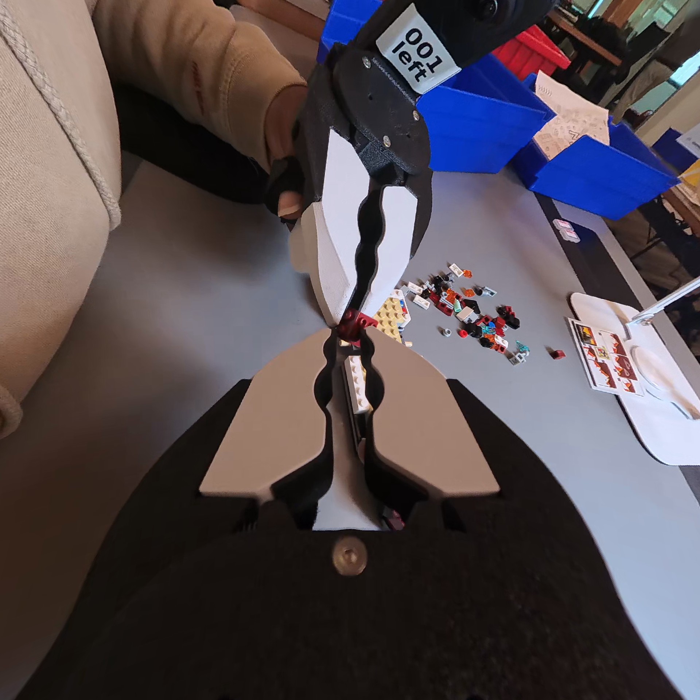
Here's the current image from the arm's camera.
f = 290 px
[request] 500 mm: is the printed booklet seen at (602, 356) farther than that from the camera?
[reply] No.
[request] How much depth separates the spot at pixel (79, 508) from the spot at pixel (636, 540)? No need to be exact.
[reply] 107 mm.
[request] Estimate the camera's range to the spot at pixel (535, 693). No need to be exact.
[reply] 37 mm.
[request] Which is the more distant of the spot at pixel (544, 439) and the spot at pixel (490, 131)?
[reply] The spot at pixel (490, 131).
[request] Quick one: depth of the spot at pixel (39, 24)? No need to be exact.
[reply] 134 mm.
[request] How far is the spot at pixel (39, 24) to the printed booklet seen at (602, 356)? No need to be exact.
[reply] 522 mm.
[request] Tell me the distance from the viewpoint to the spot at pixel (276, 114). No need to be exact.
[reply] 197 mm.
